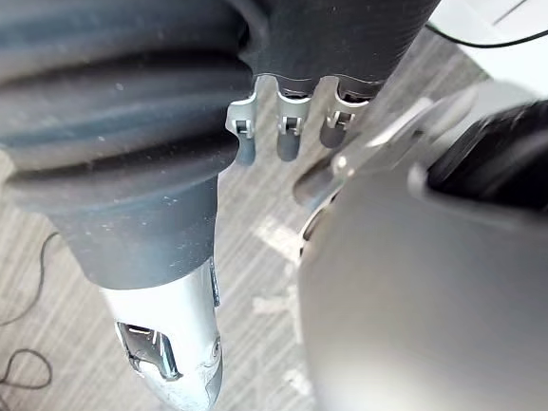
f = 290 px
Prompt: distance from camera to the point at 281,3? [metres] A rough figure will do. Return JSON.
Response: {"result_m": 0.07}

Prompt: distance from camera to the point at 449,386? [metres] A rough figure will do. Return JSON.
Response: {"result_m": 0.06}

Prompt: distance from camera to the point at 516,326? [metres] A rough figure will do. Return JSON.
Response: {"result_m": 0.06}

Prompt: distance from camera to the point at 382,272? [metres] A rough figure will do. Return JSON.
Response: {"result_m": 0.12}

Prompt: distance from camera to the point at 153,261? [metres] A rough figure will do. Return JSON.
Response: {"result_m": 0.06}

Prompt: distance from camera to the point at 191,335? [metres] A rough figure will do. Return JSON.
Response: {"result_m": 0.08}

